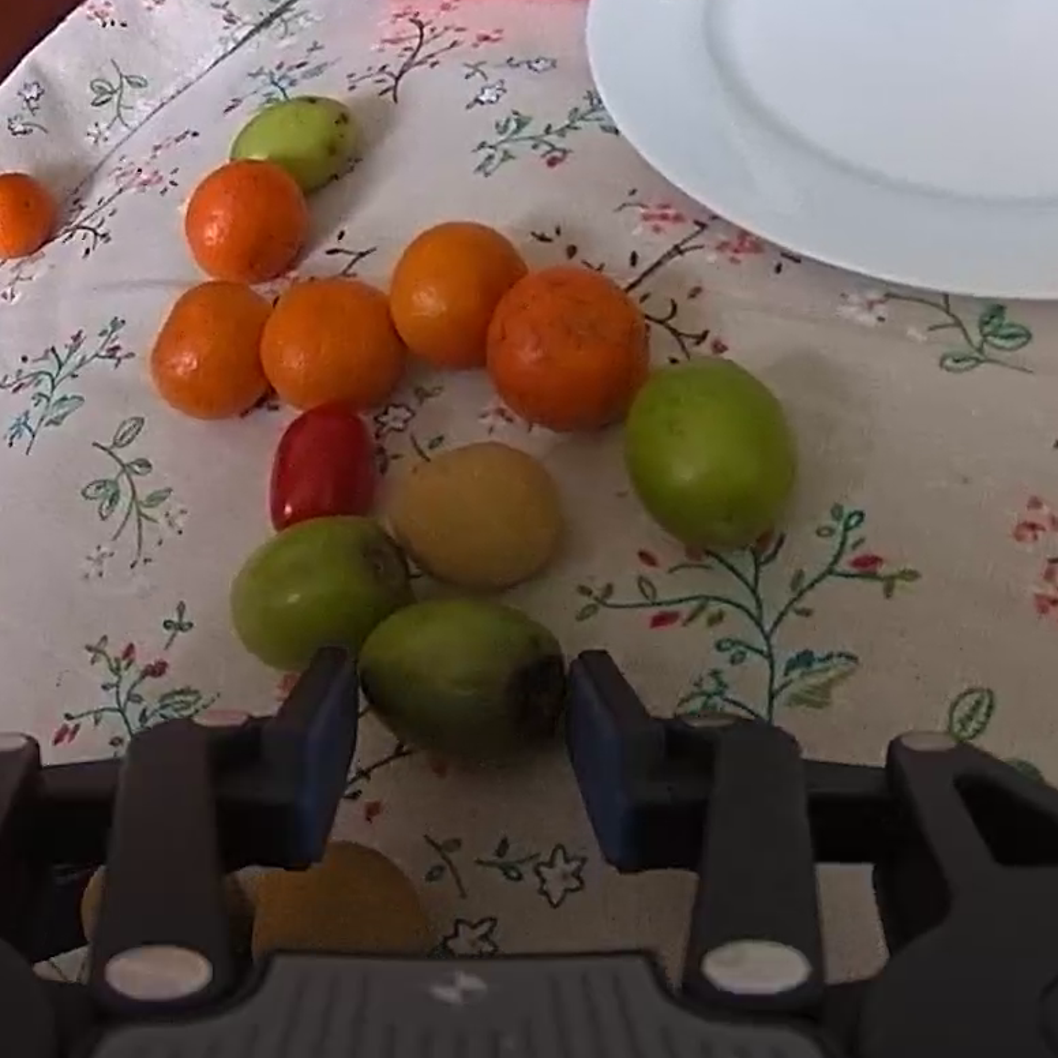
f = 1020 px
Q: Measuring horizontal pixel position from the image's left edge, is the red tomato at 329,457 farther from that edge than the green fruit at 708,426?
A: no
Q: Which vertical rule-of-thirds line is the green fruit at 708,426 farther from: right or left?
A: left
Q: If I pad the canvas so the red tomato at 329,457 ends up centred, which side needs the extra padding, right or left?
A: left
